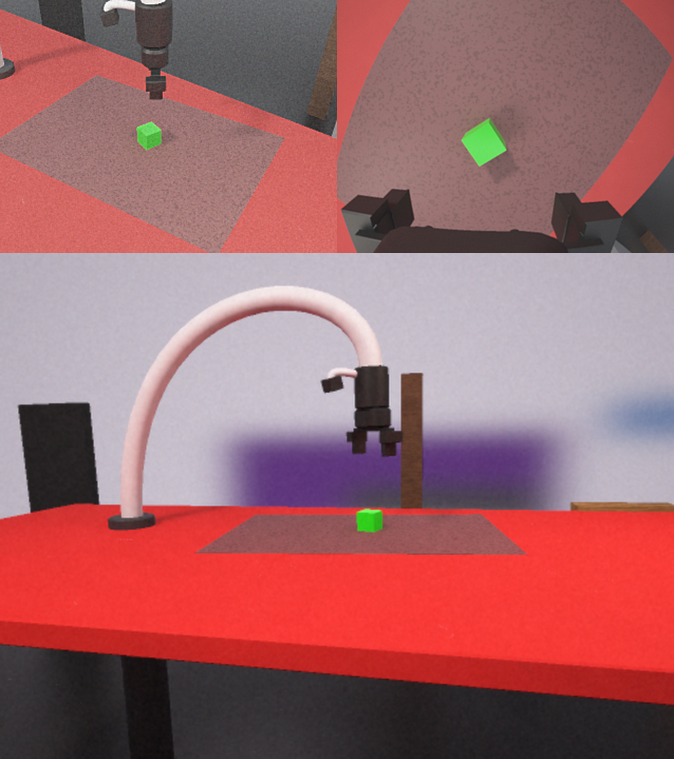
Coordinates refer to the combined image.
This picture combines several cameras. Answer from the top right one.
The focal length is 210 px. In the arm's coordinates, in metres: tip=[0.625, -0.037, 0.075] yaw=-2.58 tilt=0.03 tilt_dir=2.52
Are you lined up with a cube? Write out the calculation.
Cube: at (484, 142)
Spot straight below the gripper: (487, 155)
Gap right in the picture: about -0.003 m
Gap up in the picture: about 0.015 m
Picture right, in the arm's axes = (cos(yaw), sin(yaw)) = (cos(-2.58), sin(-2.58)) = (-0.846, -0.533)
Picture up, in the arm's axes = (-sin(yaw), cos(yaw)) = (0.533, -0.846)
Move = gap right * picture right + gap up * picture up = -0.003 * (-0.846, -0.533) + 0.015 * (0.533, -0.846) = (0.011, -0.011) m
New position = tip + move = (0.625, -0.037) + (0.011, -0.011) = (0.636, -0.048) m
Length of the move = sqrt(0.011^2 + (-0.011)^2) = 0.016 m
Lined up (within 0.02 m)? 0.016 < 0.02, so yes
